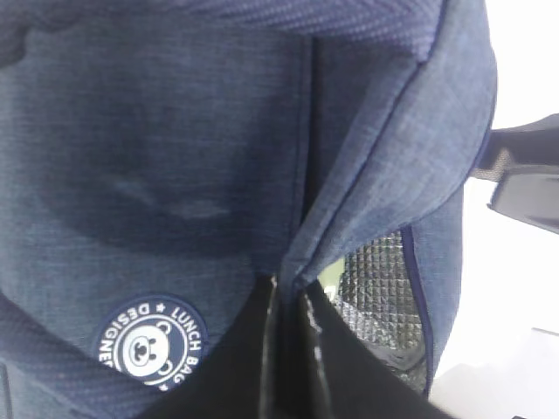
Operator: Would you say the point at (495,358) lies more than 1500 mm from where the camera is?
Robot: No
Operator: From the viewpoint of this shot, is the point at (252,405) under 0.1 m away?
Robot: Yes
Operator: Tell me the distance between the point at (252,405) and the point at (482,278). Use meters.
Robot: 0.593 m
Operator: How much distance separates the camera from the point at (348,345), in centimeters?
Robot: 8.2 cm
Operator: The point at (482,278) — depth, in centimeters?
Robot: 58.1 cm
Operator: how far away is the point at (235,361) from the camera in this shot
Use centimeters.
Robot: 7.6 cm
